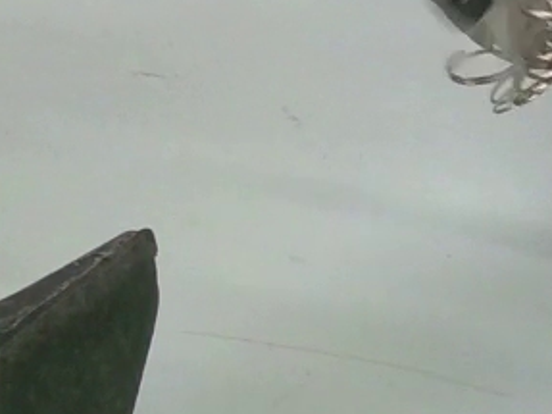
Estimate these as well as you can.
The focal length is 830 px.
The z-distance from the camera to the surface at (x=424, y=49) is 61.7 centimetres.
Between the surface at (x=12, y=355) and the surface at (x=118, y=216), the one more in the foreground is the surface at (x=12, y=355).
The distance from the surface at (x=118, y=216) to the surface at (x=12, y=355) is 45.3 centimetres.
In this image, the depth of the surface at (x=531, y=24) is roughly 18.4 centimetres.
The surface at (x=483, y=239) lies at a distance from the surface at (x=349, y=87) of about 15.9 centimetres.
In camera coordinates, the surface at (x=483, y=239) has a depth of 51.2 centimetres.
The surface at (x=349, y=87) has a depth from the camera of 59.9 centimetres.
